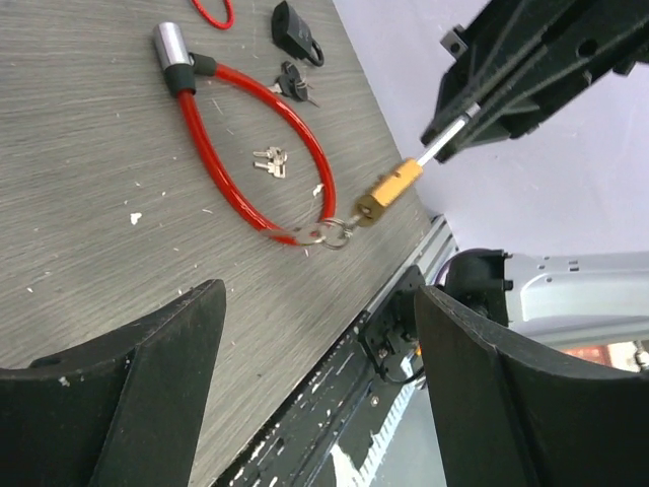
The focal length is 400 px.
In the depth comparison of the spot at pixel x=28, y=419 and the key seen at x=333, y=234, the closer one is the spot at pixel x=28, y=419.
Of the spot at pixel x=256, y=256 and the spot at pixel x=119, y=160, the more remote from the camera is the spot at pixel x=256, y=256.
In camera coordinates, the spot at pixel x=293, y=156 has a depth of 45.6 centimeters.
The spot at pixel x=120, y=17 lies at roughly 32.5 centimeters from the camera.
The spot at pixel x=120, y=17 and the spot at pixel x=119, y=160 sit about 13.2 centimeters from each other.
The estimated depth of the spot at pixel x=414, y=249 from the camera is 63.8 centimeters.
